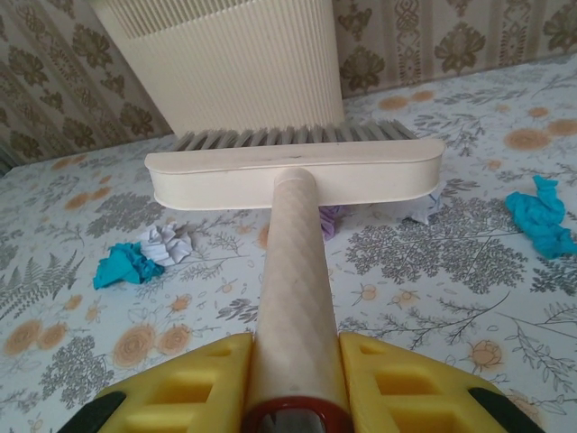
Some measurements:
Q: Guess how far the purple scrap at <330, 219> is from the lens. (in cm)
A: 34.9 centimetres
Q: If you measured from the camera, would the pale scrap at <167, 242> or the surface at <417, 322> be closer?
A: the surface at <417, 322>
Q: Is it the case that the surface at <325, 307> is closer to the camera than the surface at <471, 127>?
A: yes
Q: At what distance from the camera does the surface at <201, 409> appear? (in cm)
A: 6.2 centimetres
Q: I want to know how far the surface at <427, 223> is from the camera. (in cm)
A: 31.4 centimetres
Q: Estimate the distance between the camera and the surface at <145, 218>. (in cm)
A: 46.1 centimetres
Q: depth of the surface at <405, 182>
(in cm)
A: 17.3 centimetres
